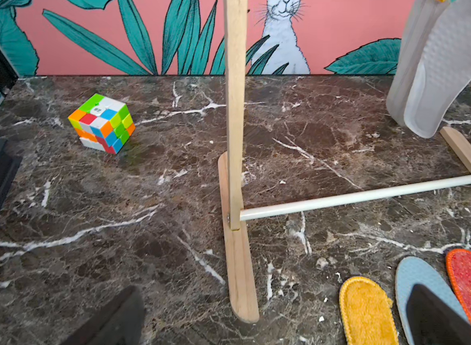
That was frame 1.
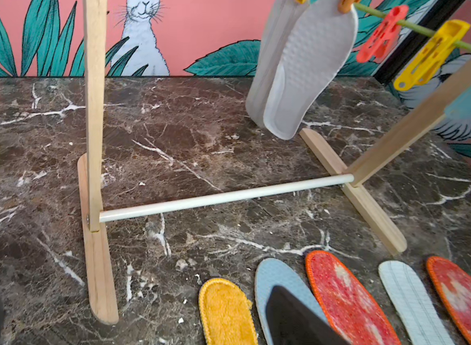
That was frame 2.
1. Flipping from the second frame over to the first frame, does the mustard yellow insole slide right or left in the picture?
right
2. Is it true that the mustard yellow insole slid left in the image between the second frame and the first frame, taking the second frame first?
no
